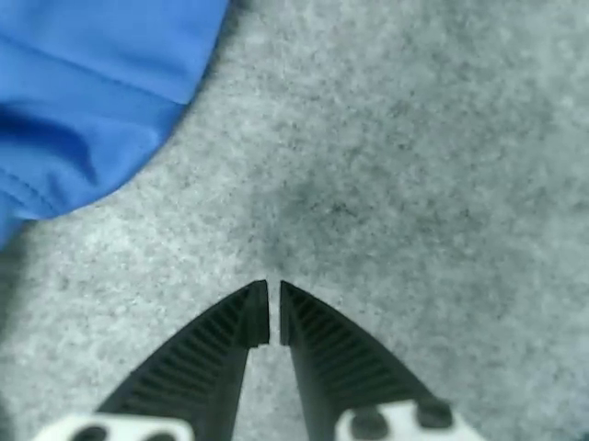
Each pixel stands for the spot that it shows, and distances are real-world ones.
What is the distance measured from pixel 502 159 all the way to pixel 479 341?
0.210 feet

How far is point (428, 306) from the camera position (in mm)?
142

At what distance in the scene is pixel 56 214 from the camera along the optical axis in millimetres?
117

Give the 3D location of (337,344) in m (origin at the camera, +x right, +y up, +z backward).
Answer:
(0.010, -0.029, -0.098)

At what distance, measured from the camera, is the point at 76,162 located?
112 mm

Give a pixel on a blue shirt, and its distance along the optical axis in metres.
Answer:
(92,92), 0.098 metres

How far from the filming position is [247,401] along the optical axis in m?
0.147

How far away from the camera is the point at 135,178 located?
12.5 centimetres

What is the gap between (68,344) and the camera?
13.6 cm

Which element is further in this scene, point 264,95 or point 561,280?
point 561,280

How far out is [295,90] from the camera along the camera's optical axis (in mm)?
121

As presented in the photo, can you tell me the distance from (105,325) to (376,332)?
90 millimetres

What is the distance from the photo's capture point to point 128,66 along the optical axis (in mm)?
97

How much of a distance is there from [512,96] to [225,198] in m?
0.092

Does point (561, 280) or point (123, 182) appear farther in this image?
point (561, 280)

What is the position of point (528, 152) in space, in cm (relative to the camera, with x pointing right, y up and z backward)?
(7.4, 2.2, -13.1)

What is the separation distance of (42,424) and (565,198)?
0.192 metres

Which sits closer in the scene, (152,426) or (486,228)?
(152,426)
